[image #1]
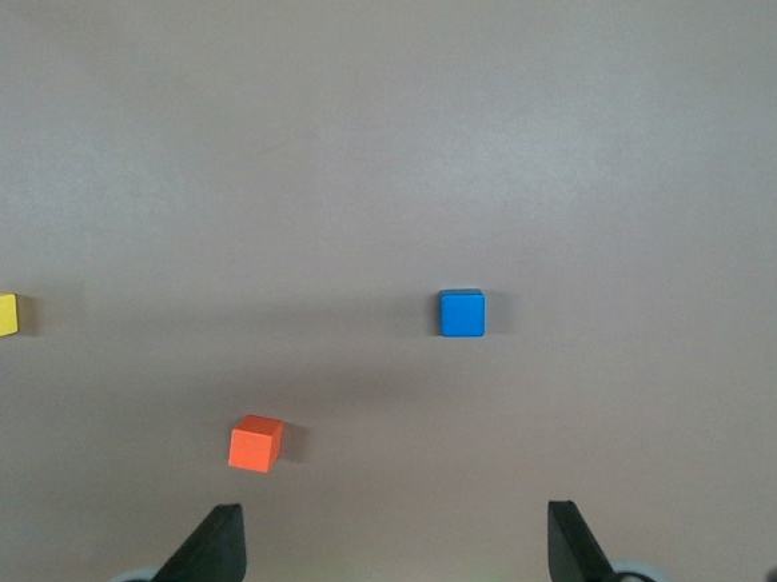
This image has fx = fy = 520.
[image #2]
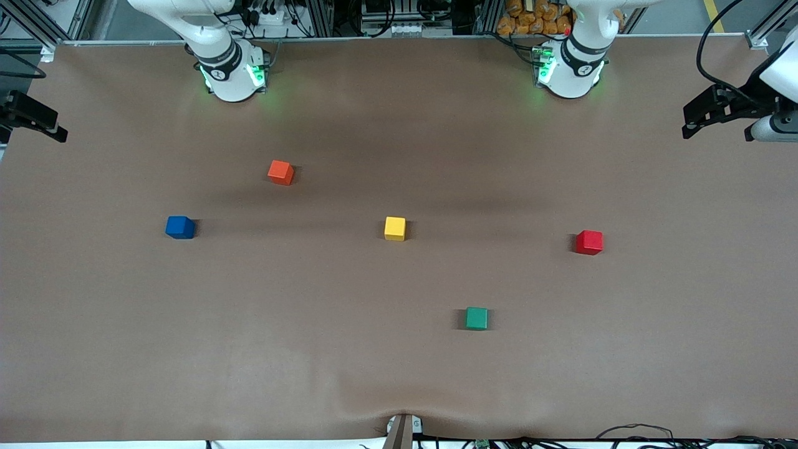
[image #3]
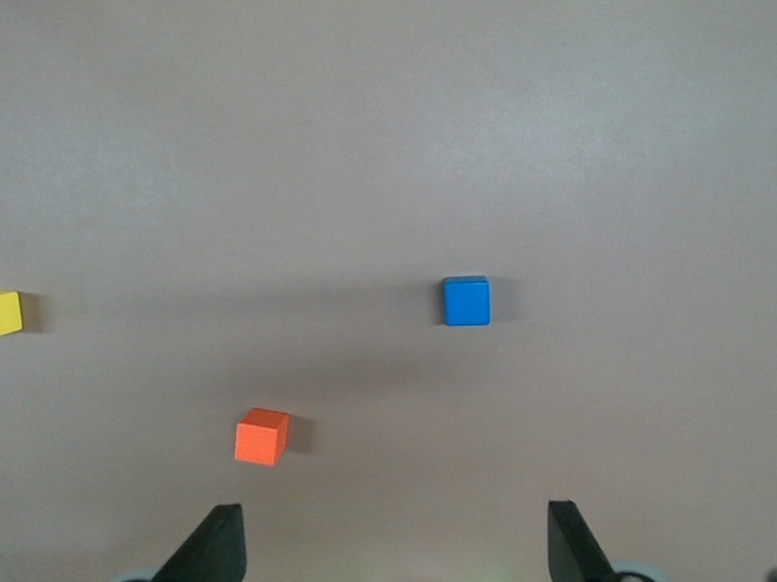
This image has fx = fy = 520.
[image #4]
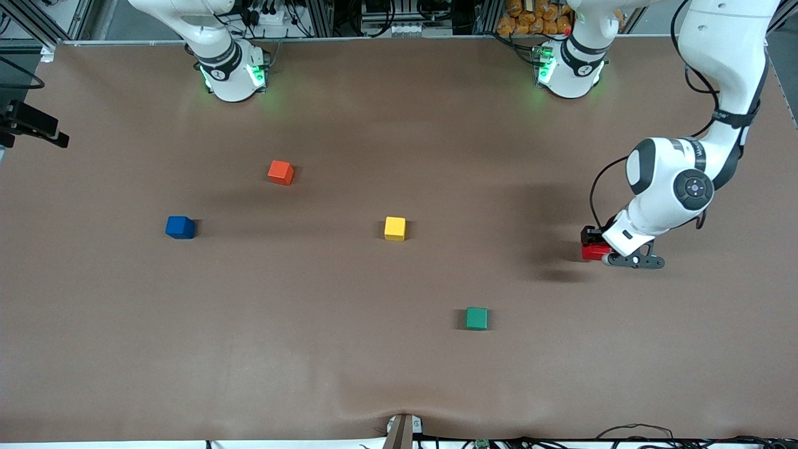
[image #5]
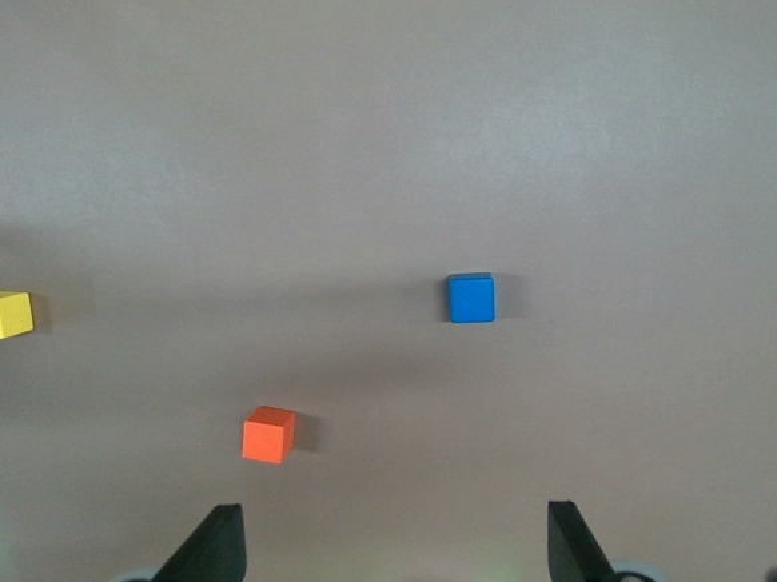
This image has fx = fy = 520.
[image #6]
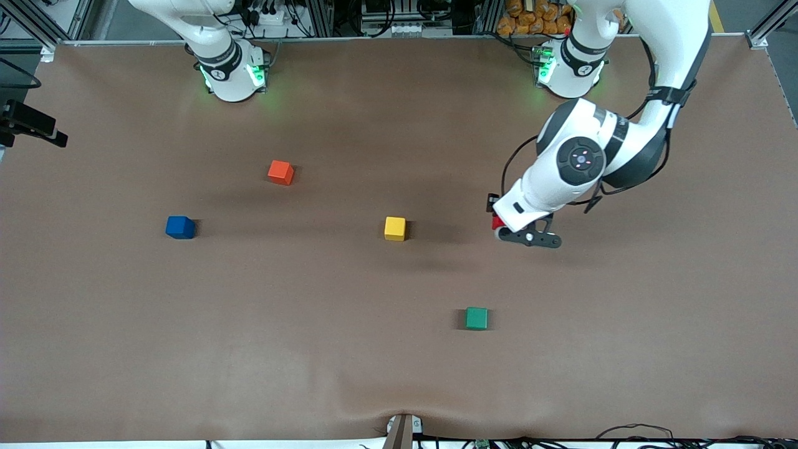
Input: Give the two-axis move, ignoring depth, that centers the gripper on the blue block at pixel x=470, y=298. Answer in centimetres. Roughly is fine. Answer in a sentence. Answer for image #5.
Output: Slide 6 centimetres right and 4 centimetres up.
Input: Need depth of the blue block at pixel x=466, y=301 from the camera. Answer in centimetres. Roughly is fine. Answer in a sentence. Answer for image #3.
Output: I'd say 58 centimetres.
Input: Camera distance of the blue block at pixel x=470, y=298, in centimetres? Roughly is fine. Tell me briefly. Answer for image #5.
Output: Maybe 57 centimetres.
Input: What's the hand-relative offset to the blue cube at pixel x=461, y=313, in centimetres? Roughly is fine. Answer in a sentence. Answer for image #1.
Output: The blue cube at pixel x=461, y=313 is 5 centimetres right, 2 centimetres up and 43 centimetres forward.
